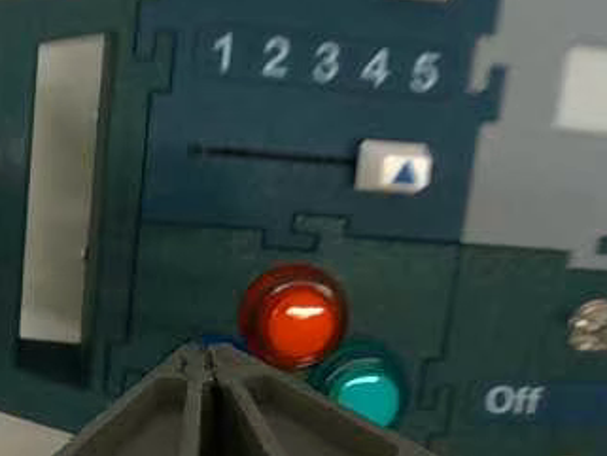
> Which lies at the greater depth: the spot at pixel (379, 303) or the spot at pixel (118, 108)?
The spot at pixel (379, 303)
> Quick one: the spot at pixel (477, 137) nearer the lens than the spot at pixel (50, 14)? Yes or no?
No
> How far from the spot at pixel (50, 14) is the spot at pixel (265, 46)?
61 mm
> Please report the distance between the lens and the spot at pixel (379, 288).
261 mm
